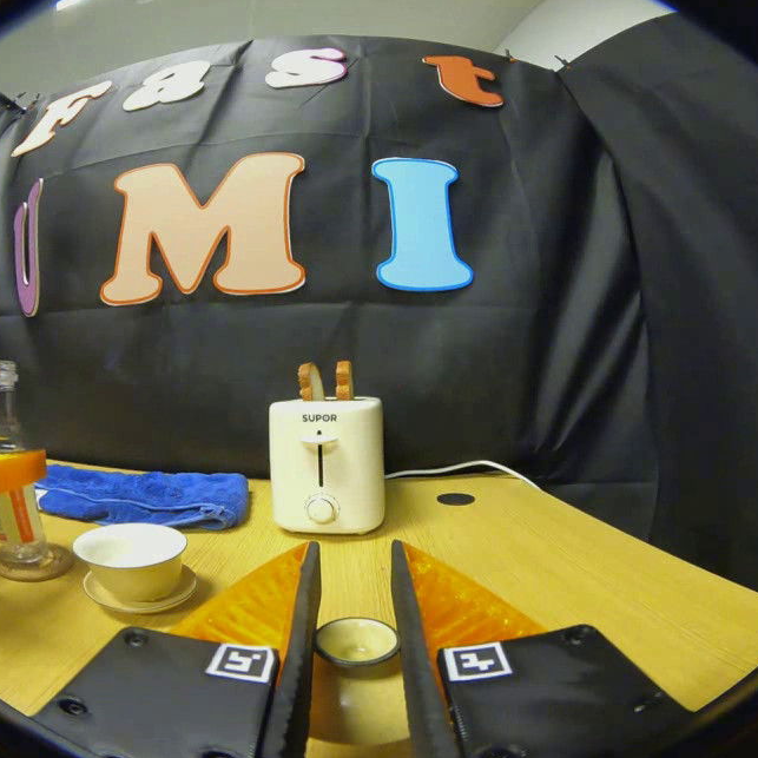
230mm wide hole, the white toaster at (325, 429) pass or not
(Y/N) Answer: Y
